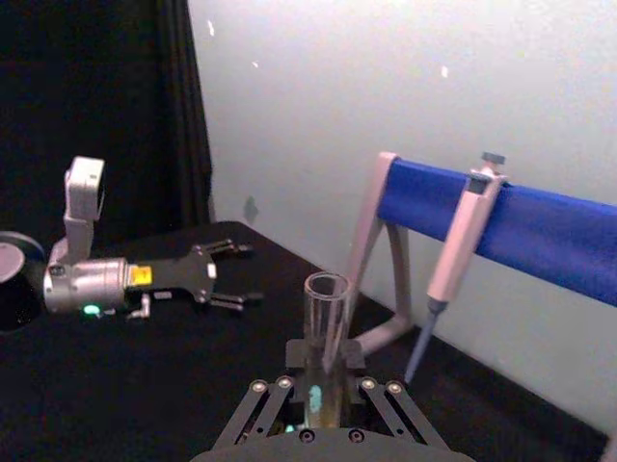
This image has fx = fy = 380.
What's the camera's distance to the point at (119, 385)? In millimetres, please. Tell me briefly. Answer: The camera sees the point at (119, 385) at a depth of 448mm.
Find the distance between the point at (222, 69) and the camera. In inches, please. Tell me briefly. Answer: Seen from the camera, the point at (222, 69) lies at a depth of 34in.
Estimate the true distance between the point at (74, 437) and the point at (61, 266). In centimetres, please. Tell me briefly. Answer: The direct distance between the point at (74, 437) and the point at (61, 266) works out to 18cm.
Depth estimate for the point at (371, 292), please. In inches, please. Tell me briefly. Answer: The point at (371, 292) appears at a camera distance of 26in.
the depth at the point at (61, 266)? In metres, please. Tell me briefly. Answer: Looking through the camera, the point at (61, 266) is about 0.37m away.
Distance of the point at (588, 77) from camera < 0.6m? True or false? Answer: True
